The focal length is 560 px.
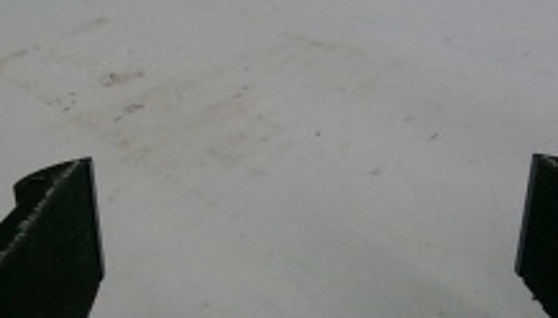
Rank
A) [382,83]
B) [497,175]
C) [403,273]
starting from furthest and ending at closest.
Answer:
[382,83]
[497,175]
[403,273]

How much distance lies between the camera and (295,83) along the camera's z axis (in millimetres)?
253

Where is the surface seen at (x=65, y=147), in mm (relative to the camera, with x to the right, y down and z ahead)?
(-86, -5, 218)

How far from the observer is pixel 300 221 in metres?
0.183

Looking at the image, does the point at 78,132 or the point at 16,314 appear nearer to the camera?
the point at 16,314

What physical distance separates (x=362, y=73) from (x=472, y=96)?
49 millimetres

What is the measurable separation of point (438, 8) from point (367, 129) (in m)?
0.129

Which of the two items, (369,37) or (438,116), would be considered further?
(369,37)

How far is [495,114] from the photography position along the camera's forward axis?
9.08 inches

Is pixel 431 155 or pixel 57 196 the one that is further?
pixel 431 155

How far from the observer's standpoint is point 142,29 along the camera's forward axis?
30.7 cm

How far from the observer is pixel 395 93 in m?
0.244

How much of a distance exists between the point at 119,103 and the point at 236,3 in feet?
0.392

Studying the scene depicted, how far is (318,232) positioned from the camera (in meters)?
0.178

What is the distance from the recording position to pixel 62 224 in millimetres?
84

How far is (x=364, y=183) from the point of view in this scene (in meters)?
0.197

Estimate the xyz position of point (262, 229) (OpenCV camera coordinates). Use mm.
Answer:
(-6, 23, 180)

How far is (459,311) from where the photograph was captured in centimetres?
15.3

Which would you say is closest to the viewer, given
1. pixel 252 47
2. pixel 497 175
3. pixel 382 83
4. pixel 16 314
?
pixel 16 314

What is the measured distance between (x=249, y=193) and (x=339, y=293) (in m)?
0.051

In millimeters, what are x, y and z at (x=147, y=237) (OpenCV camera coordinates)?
(-43, 25, 178)

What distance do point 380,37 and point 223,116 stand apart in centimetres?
10.4

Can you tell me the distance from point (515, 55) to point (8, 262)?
0.844ft
